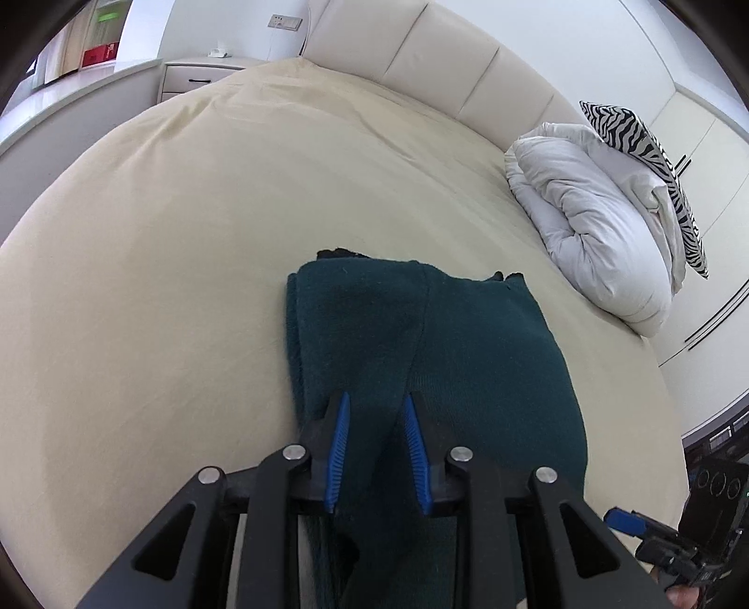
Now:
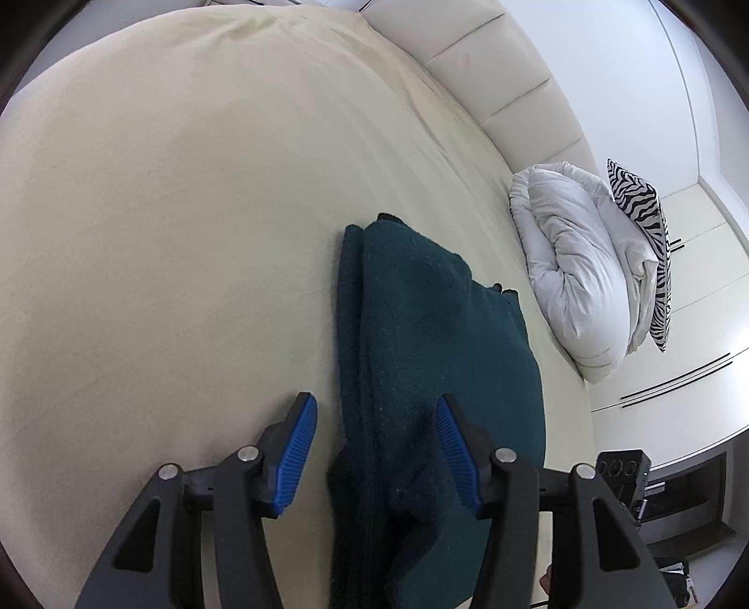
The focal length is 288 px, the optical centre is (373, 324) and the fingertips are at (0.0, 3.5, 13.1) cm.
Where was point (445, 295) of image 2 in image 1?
[393, 312]
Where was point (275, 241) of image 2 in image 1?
[223, 312]
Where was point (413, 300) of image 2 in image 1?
[348, 329]
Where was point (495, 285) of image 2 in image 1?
[495, 273]
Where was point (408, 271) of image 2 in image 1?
[340, 302]
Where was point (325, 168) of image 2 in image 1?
[264, 228]
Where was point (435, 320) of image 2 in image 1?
[381, 341]
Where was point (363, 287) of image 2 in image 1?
[298, 332]
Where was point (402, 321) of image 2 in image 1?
[334, 355]
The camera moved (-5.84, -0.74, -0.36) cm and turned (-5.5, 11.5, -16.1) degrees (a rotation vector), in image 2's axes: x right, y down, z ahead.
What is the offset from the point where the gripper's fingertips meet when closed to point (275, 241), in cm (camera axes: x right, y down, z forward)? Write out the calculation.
In image 1: (223, 312)
Lens distortion: too large to triangulate
Estimated depth: about 13.1 cm
Right of the camera: about -4.8 cm
Down from the camera: about -4.1 cm
From the fingertips = (right, down, depth) - fingertips = (-4.8, -4.1, 13.1) - (0.0, 3.5, 13.1) = (-4.8, -7.6, 0.0) cm
Between the fingers? no
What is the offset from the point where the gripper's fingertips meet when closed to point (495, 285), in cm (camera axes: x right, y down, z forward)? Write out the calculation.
In image 1: (495, 273)
Lens distortion: small
With the camera's turn undone = (495, 273) rotated by (5.5, -11.5, 16.1) degrees = (446, 275)
Disparity in x = 446 - 495 = -49 px
Pixels from centre = 446 - 373 = 73 px
Depth = (focal length * move right - pixels from centre * move ahead) / disparity = (288 * (-5.84) - 73 * (-0.36)) / (-49) = (-1681.92 - (-26.28)) / (-49) = -1655.64 / (-49) = 33.8 cm
Right of the camera: about 15.3 cm
Down from the camera: about -4.9 cm
From the fingertips = (right, down, depth) - fingertips = (15.3, -4.9, 33.8) - (0.0, 3.5, 13.1) = (15.3, -8.4, 20.7) cm
Between the fingers? no
